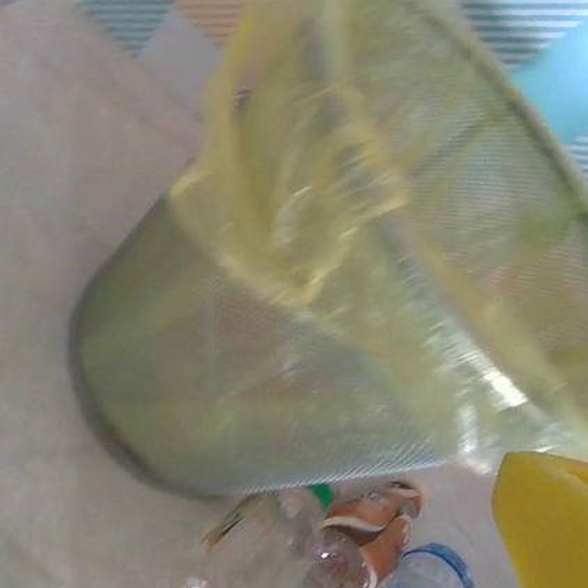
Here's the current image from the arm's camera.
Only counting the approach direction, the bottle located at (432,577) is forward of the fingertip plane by 20.8cm.
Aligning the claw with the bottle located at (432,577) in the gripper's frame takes 16.9cm right and 32.3cm down.
